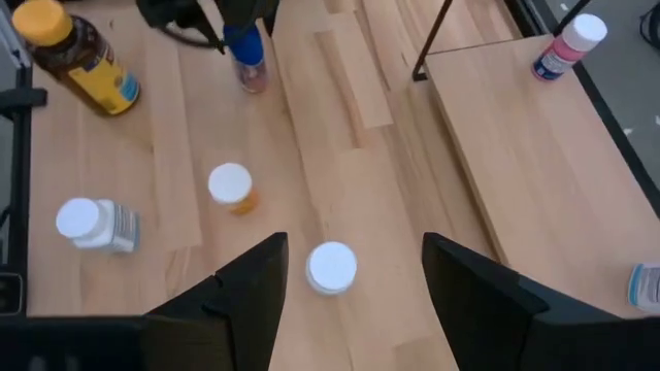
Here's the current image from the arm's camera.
How much depth separates the white-capped bottle at (332,267) from point (348,120)?
~15.8cm.
Say the depth of point (625,44).
~162.8cm.
Point (625,44) from the white-capped bottle at (332,267), distance?
~211.7cm.
How far does point (543,299) sit from point (340,35)?
~51.5cm.
What depth would a depth sensor at the camera report for point (340,35)?
~51.0cm.
Which of point (543,299) or point (168,187) is the shorter distance from the camera?
Point (543,299).
depth check: point (126,298) vs point (451,40), which is farther
Point (451,40).
I'd like to know the distance between point (451,40) and point (168,187).
~46.4cm.
